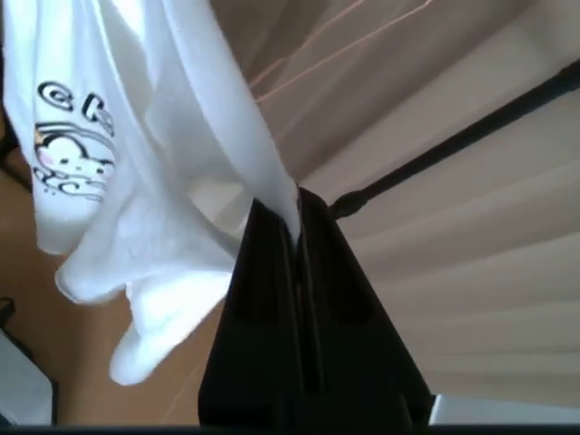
Along the camera's viewing axis, the spot at (11,261) is 108 cm out.
Looking through the camera, the spot at (521,336) is about 107 cm away.
The z-distance from the camera to the spot at (6,341) is 82 cm.
The camera is separated from the spot at (264,42) by 79 cm.
Looking through the camera, the spot at (59,311) is about 110 cm away.
